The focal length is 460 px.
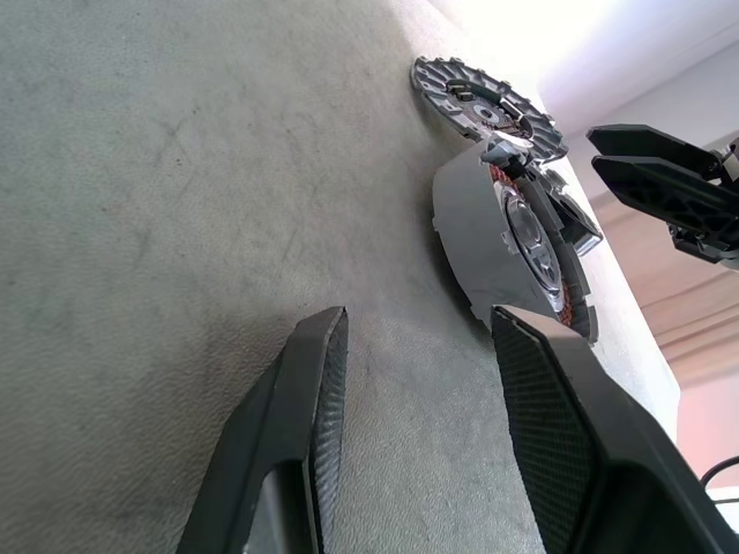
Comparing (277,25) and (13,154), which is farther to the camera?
(277,25)

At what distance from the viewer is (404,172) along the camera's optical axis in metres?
0.178

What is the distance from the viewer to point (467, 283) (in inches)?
6.38

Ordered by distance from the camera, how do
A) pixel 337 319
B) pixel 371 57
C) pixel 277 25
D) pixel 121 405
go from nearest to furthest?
pixel 121 405
pixel 337 319
pixel 277 25
pixel 371 57

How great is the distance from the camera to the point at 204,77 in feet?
0.373

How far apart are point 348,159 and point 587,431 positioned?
112mm

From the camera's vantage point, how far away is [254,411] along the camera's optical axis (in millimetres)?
76

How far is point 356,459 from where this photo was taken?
9.6 cm

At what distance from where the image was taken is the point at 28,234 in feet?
0.232

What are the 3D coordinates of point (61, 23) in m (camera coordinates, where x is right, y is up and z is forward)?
(-0.062, 0.051, 0.090)

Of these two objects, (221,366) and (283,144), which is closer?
(221,366)

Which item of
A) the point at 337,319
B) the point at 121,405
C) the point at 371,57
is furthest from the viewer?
the point at 371,57

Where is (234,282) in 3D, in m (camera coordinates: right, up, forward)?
(-0.028, -0.001, 0.093)

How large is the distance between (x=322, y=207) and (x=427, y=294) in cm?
4.7

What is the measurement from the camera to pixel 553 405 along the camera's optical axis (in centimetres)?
7.0

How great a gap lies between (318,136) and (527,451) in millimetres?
104

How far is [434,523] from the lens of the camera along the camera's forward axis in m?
0.109

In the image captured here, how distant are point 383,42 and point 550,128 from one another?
0.116m

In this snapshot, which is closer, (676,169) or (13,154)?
(13,154)

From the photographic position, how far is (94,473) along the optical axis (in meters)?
0.065

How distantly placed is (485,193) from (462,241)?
1.9 centimetres

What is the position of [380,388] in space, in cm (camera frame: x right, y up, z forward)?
(0.2, -2.7, 11.3)

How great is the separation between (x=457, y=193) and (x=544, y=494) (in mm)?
115
